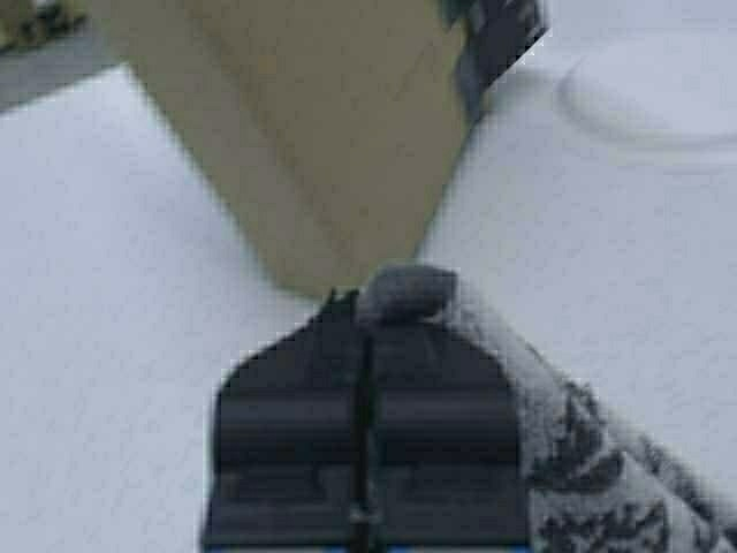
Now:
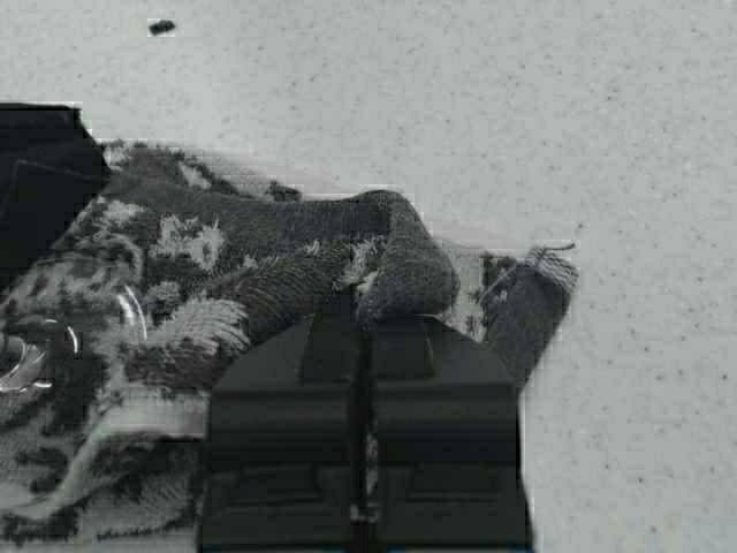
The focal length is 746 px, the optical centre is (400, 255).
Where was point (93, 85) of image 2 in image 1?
out of view
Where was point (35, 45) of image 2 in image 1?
out of view
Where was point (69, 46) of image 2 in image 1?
out of view
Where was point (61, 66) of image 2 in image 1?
out of view
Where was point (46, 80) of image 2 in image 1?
out of view
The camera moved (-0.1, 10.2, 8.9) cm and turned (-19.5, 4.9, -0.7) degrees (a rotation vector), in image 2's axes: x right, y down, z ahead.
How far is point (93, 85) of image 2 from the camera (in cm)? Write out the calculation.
Match in image 1: out of view, so can't triangulate
Depth ≈ 26.1 cm
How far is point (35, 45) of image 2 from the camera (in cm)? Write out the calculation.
Match in image 1: out of view, so can't triangulate
Depth ≈ 27.0 cm
